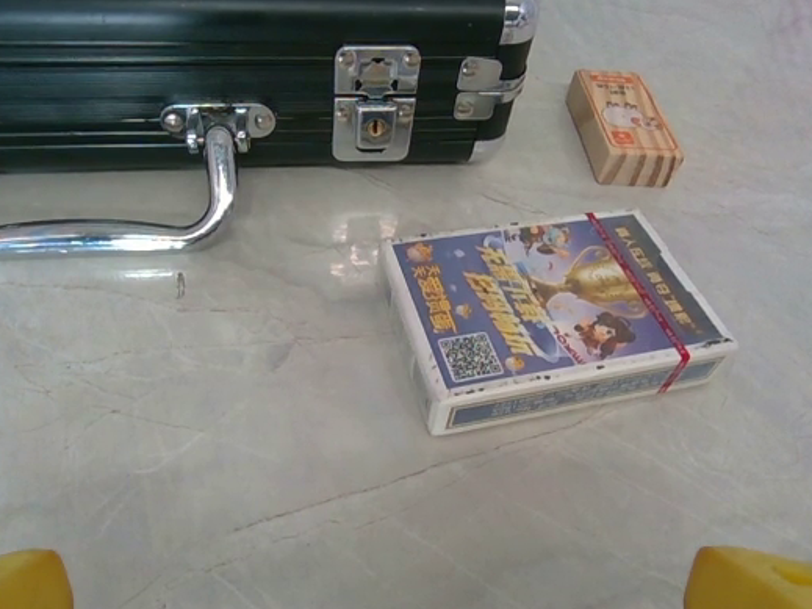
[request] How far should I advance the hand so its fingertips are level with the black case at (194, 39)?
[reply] 13.2cm from the fingertips.
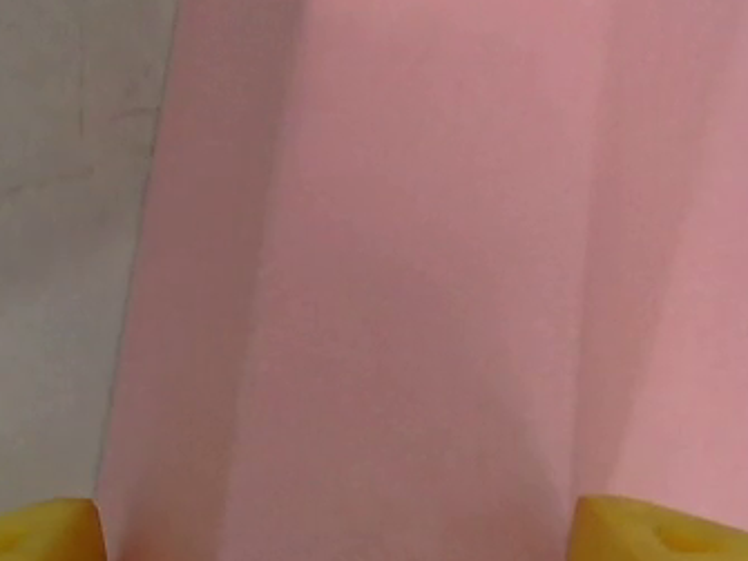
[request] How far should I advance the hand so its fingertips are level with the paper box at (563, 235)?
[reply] 1.8cm from the fingertips.
